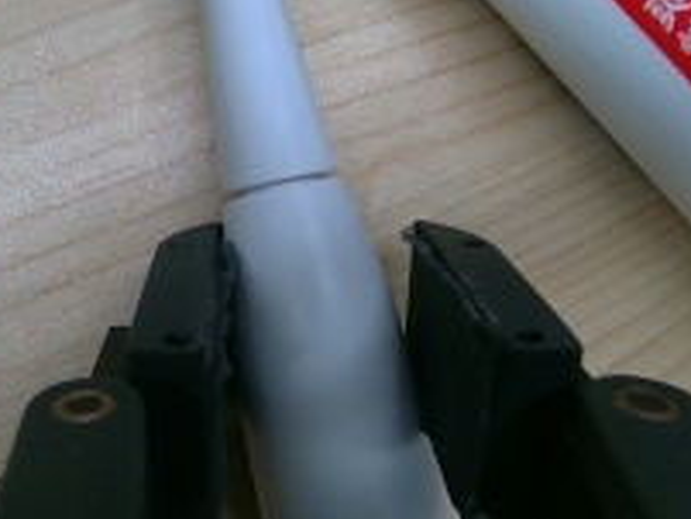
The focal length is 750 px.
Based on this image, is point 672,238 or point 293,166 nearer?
point 293,166

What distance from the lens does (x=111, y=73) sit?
107 millimetres

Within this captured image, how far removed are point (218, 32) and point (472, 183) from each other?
49 mm

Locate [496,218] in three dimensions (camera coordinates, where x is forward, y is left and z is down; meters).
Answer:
(0.120, -0.023, -0.006)

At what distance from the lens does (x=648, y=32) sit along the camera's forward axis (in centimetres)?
9.9

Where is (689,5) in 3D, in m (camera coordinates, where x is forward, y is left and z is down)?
(0.096, -0.041, -0.031)

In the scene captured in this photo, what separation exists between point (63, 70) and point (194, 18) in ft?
0.069

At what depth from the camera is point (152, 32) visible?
0.356 feet

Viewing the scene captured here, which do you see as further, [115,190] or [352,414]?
[115,190]

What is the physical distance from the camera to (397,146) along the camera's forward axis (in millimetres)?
117

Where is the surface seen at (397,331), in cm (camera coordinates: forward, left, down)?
(9.2, -0.6, 0.9)

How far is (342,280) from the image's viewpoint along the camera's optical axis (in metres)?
0.087

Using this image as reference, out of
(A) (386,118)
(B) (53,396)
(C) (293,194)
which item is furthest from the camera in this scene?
(A) (386,118)

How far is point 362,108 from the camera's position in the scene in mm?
116

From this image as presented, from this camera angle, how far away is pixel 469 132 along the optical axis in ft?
0.392

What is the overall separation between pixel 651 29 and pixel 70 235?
0.271 ft

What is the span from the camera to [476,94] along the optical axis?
120 millimetres

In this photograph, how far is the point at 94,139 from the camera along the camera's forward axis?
4.20 inches

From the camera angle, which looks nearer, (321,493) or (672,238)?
(321,493)

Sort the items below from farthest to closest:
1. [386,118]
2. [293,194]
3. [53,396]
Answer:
[386,118], [293,194], [53,396]

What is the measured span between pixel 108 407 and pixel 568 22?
0.077m
